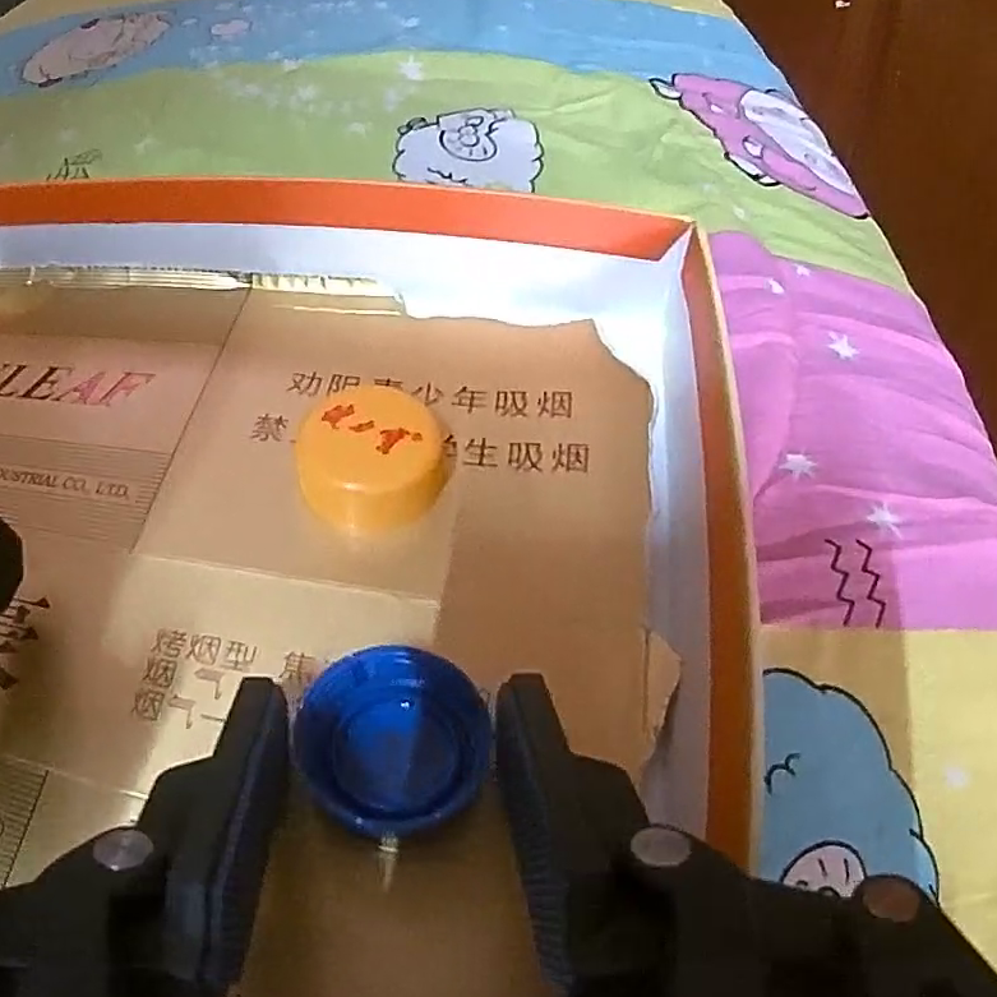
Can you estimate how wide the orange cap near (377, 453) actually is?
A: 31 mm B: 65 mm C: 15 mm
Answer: A
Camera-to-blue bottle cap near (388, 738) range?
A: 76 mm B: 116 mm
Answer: B
